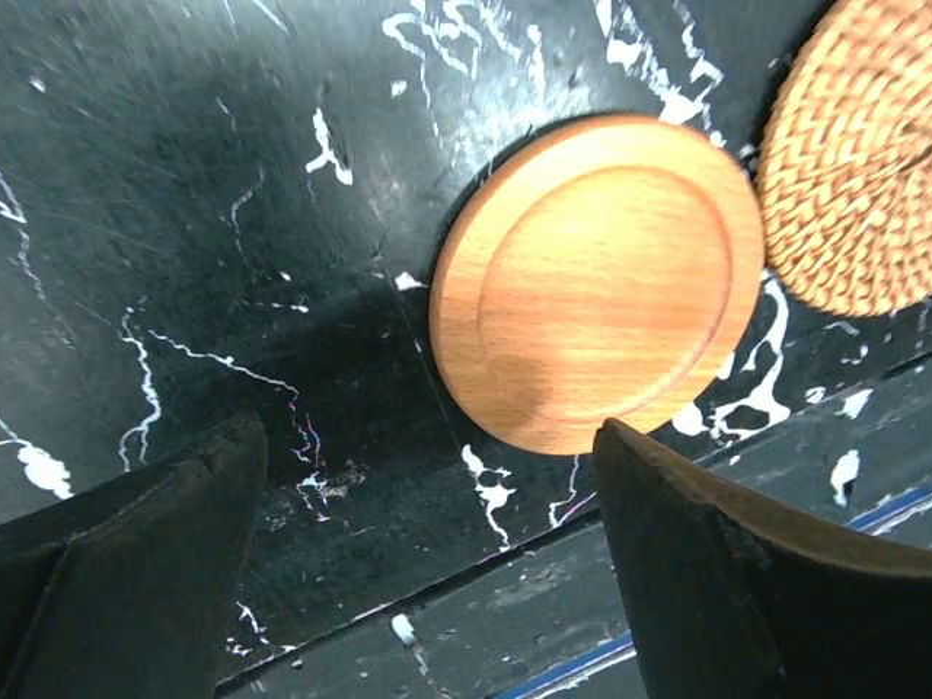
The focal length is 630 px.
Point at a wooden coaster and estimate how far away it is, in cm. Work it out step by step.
Location: (600, 262)
Endpoints: (488, 431), (701, 136)
Apparent size = √((701 - 488)² + (431 - 136)²) = 364 px
Real size ≈ 8.9 cm
Distance from the camera = focal length · real size / apparent size = 630 · 8.9 / 364 = 15.4 cm
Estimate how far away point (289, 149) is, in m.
0.131
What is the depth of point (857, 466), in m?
0.226
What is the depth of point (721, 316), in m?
0.169
